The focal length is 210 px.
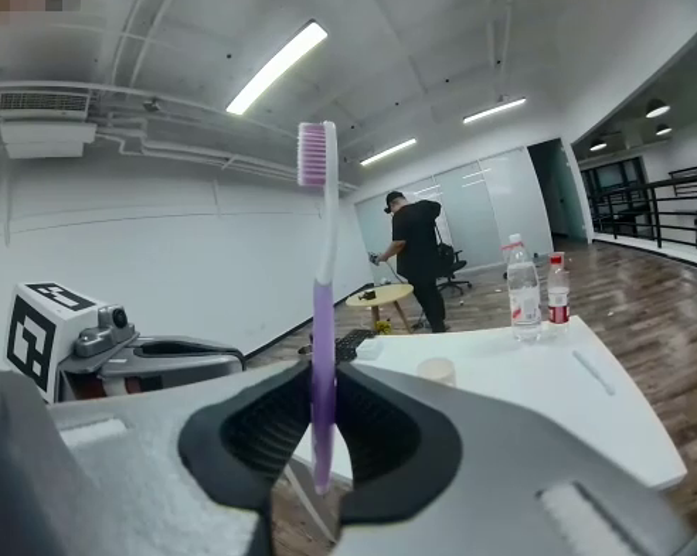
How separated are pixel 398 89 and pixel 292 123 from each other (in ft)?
6.749

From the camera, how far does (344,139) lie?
13.723 feet

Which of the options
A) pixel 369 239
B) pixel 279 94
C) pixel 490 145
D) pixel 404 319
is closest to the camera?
pixel 404 319

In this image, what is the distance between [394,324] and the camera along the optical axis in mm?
2811

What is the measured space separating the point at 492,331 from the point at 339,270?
4181 mm

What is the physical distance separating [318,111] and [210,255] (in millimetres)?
3044

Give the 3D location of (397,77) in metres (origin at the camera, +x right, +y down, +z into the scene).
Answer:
(0.910, -3.307, 2.646)

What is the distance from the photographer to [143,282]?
1703 millimetres

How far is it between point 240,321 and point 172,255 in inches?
48.99

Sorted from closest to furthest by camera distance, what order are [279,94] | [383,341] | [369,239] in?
[383,341], [279,94], [369,239]

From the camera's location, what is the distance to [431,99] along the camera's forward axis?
3193 millimetres

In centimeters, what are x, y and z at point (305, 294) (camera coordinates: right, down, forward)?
(-77.9, 31.5, 379.1)

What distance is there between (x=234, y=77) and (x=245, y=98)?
956 millimetres

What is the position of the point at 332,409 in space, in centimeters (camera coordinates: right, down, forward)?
(-0.7, 6.6, 9.8)

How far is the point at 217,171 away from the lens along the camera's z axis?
2.558 meters

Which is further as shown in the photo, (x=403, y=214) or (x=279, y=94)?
(x=279, y=94)

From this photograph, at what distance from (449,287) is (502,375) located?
12.166ft

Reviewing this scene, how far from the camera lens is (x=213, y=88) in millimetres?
1737

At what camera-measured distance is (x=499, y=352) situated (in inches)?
20.48

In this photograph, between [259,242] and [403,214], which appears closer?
[403,214]

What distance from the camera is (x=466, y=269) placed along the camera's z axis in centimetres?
464.8

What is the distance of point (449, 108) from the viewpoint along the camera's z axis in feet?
12.030
